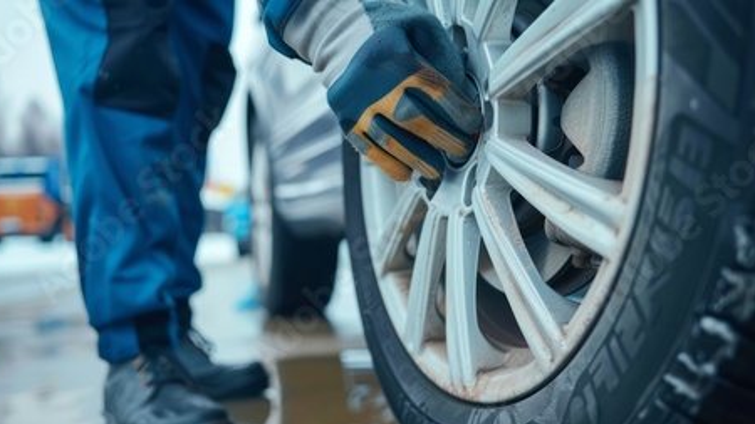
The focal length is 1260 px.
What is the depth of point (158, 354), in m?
2.17
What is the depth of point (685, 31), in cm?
147.5
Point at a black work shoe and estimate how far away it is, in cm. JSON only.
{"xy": [217, 372], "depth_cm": 240.3}
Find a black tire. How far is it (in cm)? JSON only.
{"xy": [287, 250], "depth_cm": 326.1}
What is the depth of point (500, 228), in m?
1.74
